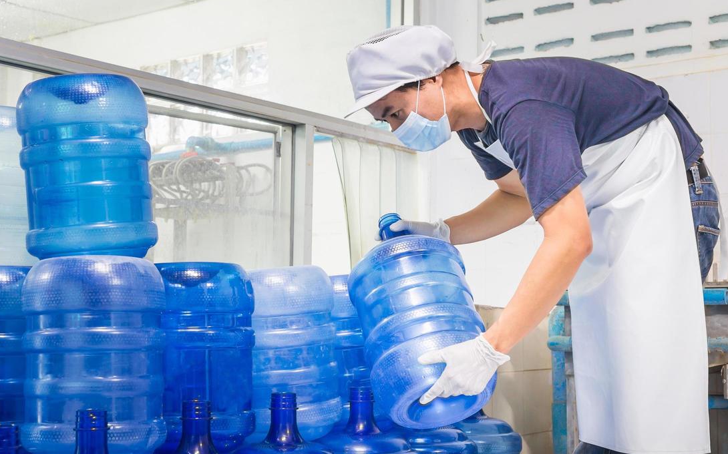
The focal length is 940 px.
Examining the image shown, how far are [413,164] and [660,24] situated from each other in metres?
1.21

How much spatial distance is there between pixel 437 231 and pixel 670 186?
2.21 feet

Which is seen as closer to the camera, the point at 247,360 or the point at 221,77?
the point at 247,360

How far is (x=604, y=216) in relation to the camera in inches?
85.6

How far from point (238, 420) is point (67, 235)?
563 millimetres

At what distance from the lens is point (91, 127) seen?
7.25 feet

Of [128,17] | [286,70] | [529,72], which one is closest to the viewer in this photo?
[529,72]

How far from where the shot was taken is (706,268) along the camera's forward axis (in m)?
2.38

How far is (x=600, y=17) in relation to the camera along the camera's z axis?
13.5 feet

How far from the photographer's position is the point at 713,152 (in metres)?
3.82

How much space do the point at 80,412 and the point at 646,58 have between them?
3.10m

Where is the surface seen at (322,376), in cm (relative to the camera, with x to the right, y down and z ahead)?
(-10, 37, 234)

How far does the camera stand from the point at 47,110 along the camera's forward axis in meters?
2.20

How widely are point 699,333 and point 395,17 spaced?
261 centimetres

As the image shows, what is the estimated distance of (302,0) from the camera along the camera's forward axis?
13.0 ft

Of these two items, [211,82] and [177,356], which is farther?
[211,82]

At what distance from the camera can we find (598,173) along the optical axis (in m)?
2.17

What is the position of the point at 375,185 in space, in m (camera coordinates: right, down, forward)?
(0.05, -0.18, 4.04)

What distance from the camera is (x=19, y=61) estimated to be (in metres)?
2.63

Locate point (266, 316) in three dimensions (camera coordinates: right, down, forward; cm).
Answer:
(-24, 22, 233)

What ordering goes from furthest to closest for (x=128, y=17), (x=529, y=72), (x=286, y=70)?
(x=286, y=70), (x=128, y=17), (x=529, y=72)

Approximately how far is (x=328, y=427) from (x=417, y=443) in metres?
0.36

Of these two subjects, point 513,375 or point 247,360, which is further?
point 513,375
